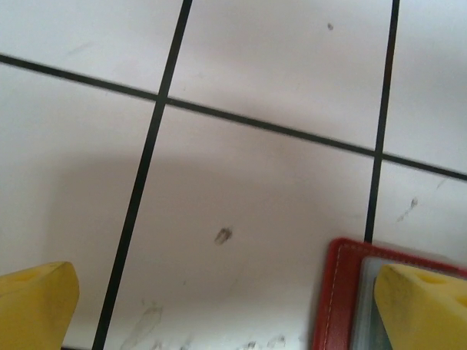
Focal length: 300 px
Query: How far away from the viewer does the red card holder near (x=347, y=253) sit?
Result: 128 mm
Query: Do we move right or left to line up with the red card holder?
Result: right
